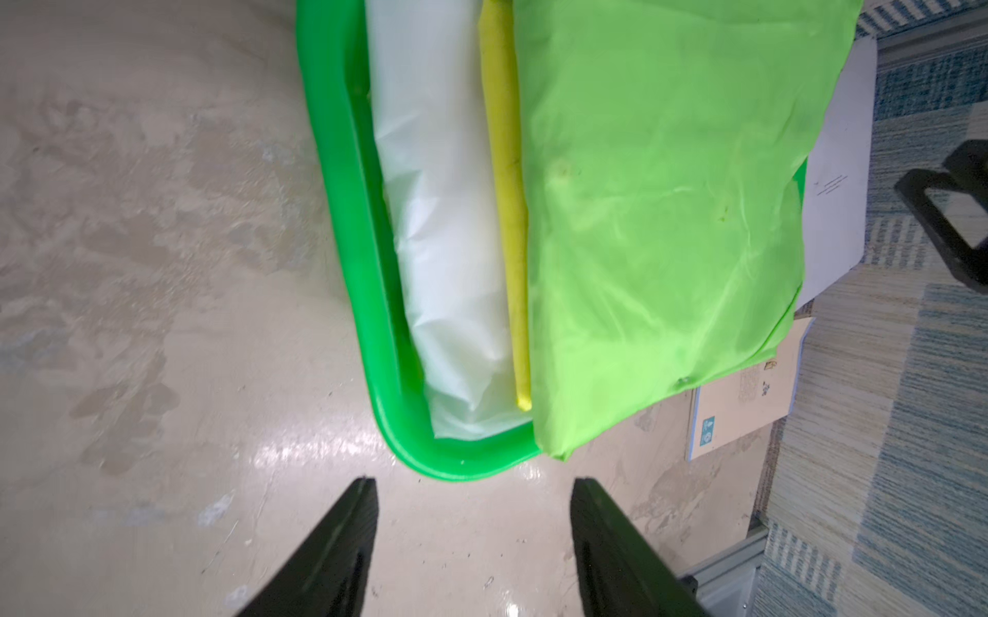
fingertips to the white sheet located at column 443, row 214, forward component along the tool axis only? Approx. 12.1 cm
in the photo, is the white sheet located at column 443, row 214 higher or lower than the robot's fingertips Higher
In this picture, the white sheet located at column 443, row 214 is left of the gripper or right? Left
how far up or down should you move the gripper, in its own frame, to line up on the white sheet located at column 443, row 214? Up by 4.4 cm
